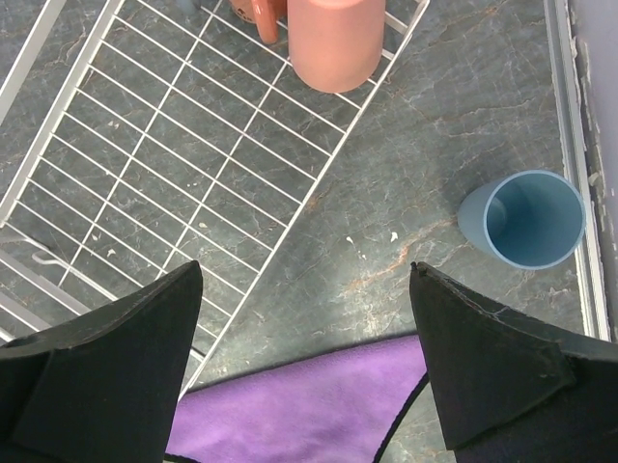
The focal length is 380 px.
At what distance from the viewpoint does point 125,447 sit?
89mm

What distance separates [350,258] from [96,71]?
1.139 ft

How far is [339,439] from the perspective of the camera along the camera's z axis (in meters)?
0.412

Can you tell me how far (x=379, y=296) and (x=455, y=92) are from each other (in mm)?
230

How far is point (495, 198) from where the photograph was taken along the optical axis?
15.46 inches

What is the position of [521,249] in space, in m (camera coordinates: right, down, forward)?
(0.193, 0.015, 0.339)

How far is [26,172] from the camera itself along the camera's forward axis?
419 millimetres

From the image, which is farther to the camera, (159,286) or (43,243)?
(43,243)

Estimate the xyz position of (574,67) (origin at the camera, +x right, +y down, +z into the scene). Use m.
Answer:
(0.302, -0.189, 0.424)

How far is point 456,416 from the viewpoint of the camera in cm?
10.5

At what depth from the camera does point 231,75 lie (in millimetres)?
403

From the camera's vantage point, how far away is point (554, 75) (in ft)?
1.255

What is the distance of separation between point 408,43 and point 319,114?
0.387 ft

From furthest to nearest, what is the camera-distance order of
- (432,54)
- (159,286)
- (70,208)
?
(70,208) > (432,54) > (159,286)

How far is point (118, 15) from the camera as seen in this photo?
1.334 feet

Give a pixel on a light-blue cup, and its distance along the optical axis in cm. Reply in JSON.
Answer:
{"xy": [520, 220], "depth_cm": 37.1}

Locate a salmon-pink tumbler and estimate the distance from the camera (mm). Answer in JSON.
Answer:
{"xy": [337, 39], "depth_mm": 258}

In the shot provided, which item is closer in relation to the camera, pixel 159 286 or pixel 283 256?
pixel 159 286

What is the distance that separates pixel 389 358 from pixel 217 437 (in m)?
0.212
